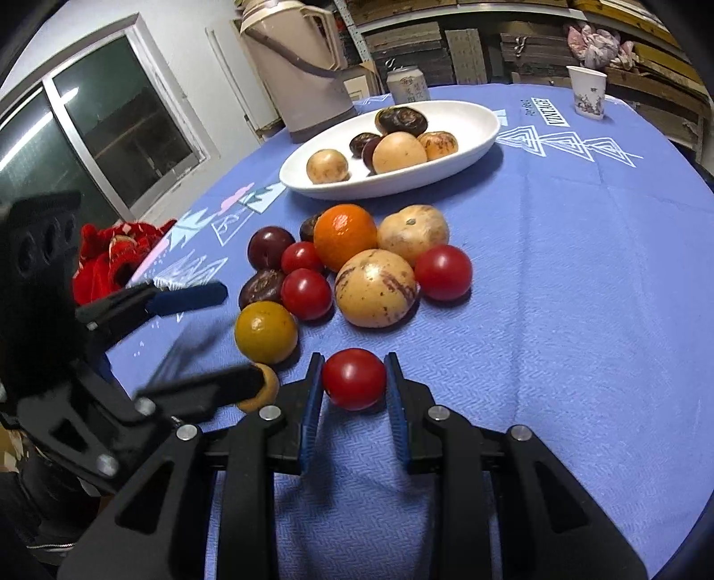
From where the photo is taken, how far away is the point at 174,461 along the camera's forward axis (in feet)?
0.167

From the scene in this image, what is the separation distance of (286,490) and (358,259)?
4.85 inches

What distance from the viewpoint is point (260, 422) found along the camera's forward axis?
73 mm

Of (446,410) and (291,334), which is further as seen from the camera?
(291,334)

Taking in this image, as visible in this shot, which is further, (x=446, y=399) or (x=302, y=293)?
(x=302, y=293)

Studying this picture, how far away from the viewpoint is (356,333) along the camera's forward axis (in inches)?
6.06

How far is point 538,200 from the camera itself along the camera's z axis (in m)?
0.170

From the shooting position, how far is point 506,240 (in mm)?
158

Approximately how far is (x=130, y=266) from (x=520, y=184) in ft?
2.664

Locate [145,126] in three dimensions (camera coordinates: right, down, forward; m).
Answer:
(-1.122, -0.902, 0.949)

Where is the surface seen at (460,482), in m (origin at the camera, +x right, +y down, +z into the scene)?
(0.026, 0.045, 0.050)

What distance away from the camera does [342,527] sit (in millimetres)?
86

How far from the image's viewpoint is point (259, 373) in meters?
0.100

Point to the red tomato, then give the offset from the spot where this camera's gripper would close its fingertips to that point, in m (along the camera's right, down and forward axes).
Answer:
(354, 378), offset (0.000, -0.003, -0.025)

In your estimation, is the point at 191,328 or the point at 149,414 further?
the point at 191,328

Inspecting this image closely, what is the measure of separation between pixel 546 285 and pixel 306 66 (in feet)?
1.651

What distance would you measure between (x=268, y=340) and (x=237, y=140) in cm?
158.3

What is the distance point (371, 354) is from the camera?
114 mm
